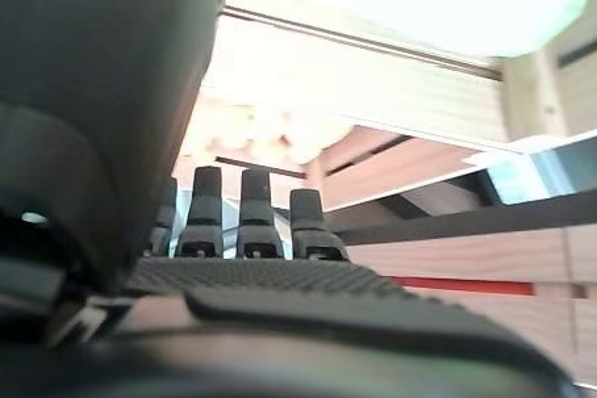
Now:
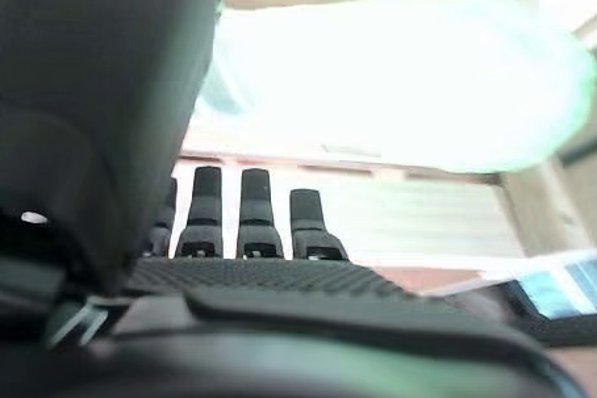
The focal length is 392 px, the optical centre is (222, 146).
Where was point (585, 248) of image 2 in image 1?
[559, 136]
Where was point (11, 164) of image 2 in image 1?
on the gripper
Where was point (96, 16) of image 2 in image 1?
on the gripper
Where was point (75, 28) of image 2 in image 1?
on the gripper
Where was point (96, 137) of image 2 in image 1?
on the gripper
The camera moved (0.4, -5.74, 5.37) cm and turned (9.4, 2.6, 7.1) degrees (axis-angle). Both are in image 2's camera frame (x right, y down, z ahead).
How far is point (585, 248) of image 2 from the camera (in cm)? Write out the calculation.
In image 1: (559, 136)
Lens distortion: small
With the camera's turn undone = (559, 136) rotated by (-9.4, -2.6, -7.1) degrees = (530, 160)
Shift in y = 160 − 248 = -88 px
Pixels from centre = 160 − 146 = 14 px
Depth = (focal length × move down − pixels from centre × move ahead) / shift = (392 × (-5.74) − 14 × 5.37) / (-88) = (-2250.08 − 75.18) / (-88) = -2325.26 / (-88) = 26.4 cm
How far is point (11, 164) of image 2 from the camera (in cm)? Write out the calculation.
In image 1: it moves with the camera, so can't triangulate
Depth ≈ 4.9 cm
